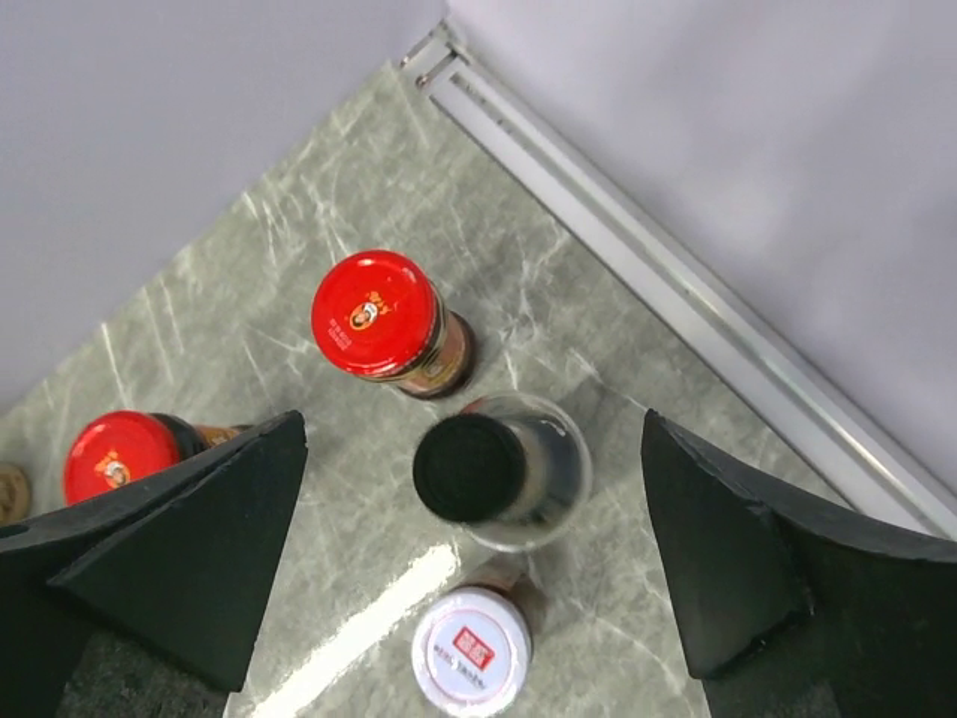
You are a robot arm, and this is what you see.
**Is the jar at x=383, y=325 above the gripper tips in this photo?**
Yes.

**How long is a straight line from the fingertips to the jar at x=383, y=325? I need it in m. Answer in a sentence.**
The jar at x=383, y=325 is located 0.157 m from the end effector's fingertips.

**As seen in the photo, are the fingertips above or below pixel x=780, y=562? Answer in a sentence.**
In the photo, the fingertips are above pixel x=780, y=562.

